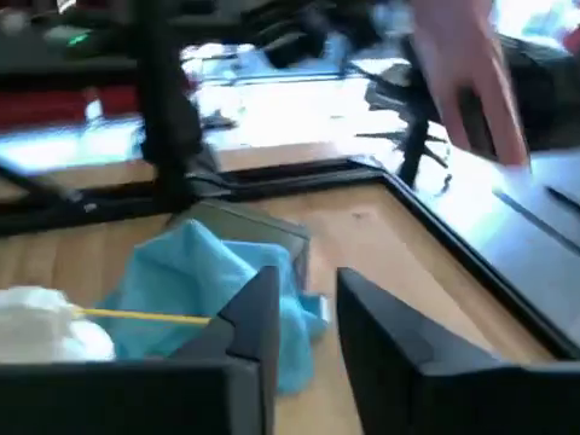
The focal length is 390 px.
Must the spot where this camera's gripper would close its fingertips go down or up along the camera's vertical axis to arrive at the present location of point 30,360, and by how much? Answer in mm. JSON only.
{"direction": "down", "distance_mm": 54}

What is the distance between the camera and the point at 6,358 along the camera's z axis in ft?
0.63

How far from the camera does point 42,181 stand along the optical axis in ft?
1.72

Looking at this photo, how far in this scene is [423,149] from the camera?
131.4 centimetres

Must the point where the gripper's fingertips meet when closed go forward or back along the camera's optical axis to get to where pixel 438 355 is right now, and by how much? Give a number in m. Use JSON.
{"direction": "back", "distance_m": 0.048}

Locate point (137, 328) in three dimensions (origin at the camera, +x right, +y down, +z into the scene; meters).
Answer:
(-0.164, 0.119, 0.414)

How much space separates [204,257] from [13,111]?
2.13 m

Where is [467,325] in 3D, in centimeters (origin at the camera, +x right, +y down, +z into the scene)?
(21.1, 12.9, 47.1)

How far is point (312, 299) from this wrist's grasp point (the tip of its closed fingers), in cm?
35.4

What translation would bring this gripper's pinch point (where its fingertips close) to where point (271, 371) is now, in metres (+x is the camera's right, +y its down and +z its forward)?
(-0.012, 0.014, -0.026)

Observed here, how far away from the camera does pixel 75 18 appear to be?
3.241ft

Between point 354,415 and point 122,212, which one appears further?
point 122,212

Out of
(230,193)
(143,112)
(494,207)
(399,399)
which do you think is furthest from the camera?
(494,207)

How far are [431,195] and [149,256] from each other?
6.673 ft

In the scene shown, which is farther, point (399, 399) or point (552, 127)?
point (552, 127)

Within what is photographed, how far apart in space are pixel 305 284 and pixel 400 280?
135 millimetres

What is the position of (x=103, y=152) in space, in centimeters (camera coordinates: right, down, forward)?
(-97.3, -33.7, 200.5)

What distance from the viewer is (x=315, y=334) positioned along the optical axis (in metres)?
0.44

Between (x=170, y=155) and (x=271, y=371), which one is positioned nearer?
(x=271, y=371)

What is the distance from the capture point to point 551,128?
105.6 cm

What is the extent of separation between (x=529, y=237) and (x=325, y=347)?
191.7 centimetres

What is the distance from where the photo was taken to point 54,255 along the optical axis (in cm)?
51.6

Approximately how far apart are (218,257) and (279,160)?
1.156 ft

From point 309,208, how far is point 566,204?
220.3cm

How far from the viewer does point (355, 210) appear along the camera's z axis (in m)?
0.65

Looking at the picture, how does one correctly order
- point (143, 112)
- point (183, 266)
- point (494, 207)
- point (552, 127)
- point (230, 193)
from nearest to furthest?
point (183, 266) < point (143, 112) < point (230, 193) < point (552, 127) < point (494, 207)

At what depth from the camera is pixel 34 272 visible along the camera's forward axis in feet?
1.61
